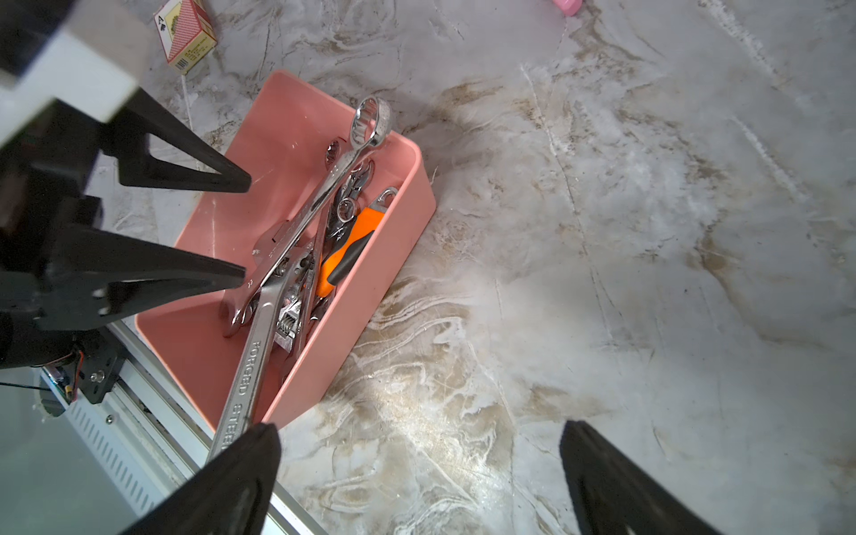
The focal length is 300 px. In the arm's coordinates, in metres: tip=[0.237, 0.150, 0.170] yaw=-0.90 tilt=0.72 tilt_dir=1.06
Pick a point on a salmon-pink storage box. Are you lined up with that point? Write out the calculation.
Salmon-pink storage box: at (295, 119)
Going straight down, the gripper lands at: (484, 372)
Gap right in the picture ~ -0.154 m
Gap up in the picture ~ 0.202 m
Picture right, in the arm's axes = (cos(yaw), sin(yaw)) = (cos(-0.90), sin(-0.90)) = (0.622, -0.783)
Picture up, in the arm's axes = (-sin(yaw), cos(yaw)) = (0.783, 0.622)
Move = gap right * picture right + gap up * picture up = -0.154 * (0.622, -0.783) + 0.202 * (0.783, 0.622) = (0.062, 0.246) m
Target = tip + move = (0.237, 0.150) + (0.062, 0.246) = (0.299, 0.396) m
Distance to move = sqrt(0.062**2 + 0.246**2) = 0.254 m
Lined up (within 0.02 m)? 0.254 >= 0.02, so no
